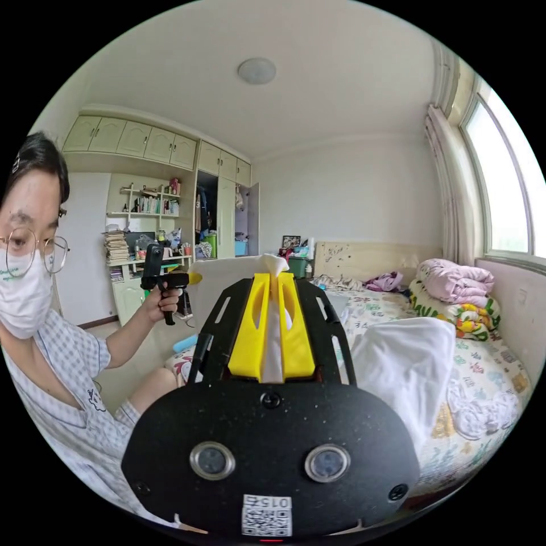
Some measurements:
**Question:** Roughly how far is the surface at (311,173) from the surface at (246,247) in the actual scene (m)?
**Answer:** The distance is about 1.935 meters.

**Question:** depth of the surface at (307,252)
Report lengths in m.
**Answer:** It's roughly 2.475 meters from the lens.

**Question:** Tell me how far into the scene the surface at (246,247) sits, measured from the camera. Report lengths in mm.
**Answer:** Depth: 3276 millimeters.

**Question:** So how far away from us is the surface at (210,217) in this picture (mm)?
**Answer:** The surface at (210,217) sits about 2631 millimeters away.

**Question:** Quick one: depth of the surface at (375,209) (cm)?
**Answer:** The camera is 201.0 centimeters from the surface at (375,209).

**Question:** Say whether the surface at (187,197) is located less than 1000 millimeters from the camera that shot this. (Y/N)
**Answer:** N

